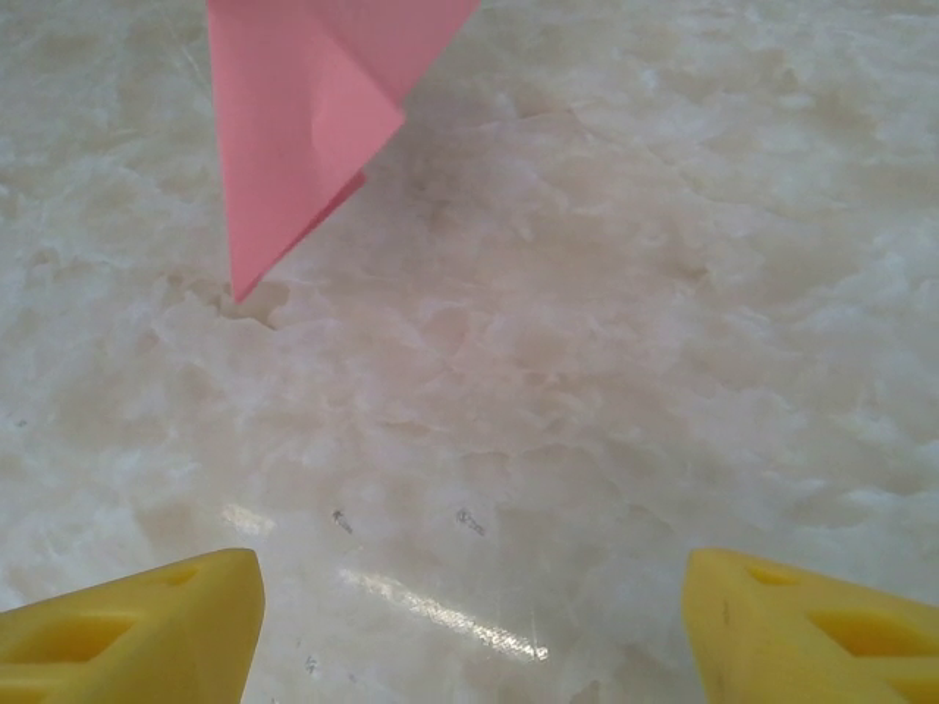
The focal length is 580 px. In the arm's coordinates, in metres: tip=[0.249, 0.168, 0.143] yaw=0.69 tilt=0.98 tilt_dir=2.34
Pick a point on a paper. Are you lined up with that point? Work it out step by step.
Paper: pixel (314, 77)
Spot straight below the gripper: (513, 640)
Offset right in the image ≈ -0.055 m
Offset up in the image ≈ 0.163 m
Image right, in the arm's axes = (cos(yaw), sin(yaw)) = (cos(0.69), sin(0.69)) = (0.771, 0.637)
Image up, in the arm's axes = (-sin(yaw), cos(yaw)) = (-0.637, 0.771)
Move = offset right * image right + offset up * image up = -0.055 * (0.771, 0.637) + 0.163 * (-0.637, 0.771) = (-0.146, 0.091) m
New position = tip + move = (0.249, 0.168) + (-0.146, 0.091) = (0.103, 0.259) m
Distance to move = sqrt((-0.146)^2 + 0.091^2) = 0.172 m
Lined up (within 0.02 m)? 0.172 >= 0.02, so no
